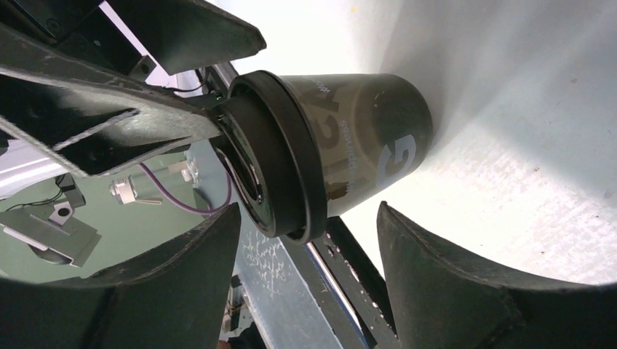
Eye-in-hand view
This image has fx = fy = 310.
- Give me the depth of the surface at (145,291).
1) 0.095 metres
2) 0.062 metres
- 2)
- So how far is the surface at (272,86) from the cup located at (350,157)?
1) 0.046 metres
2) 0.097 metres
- 1)
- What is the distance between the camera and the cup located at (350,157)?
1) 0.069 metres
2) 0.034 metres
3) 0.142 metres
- 3)
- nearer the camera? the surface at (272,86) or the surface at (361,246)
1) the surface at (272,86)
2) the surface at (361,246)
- 1)
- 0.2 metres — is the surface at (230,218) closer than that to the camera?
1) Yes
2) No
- 1)
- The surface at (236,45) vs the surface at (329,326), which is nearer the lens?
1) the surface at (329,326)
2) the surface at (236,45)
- 2)
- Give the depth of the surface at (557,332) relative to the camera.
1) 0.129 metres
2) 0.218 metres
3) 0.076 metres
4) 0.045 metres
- 4)
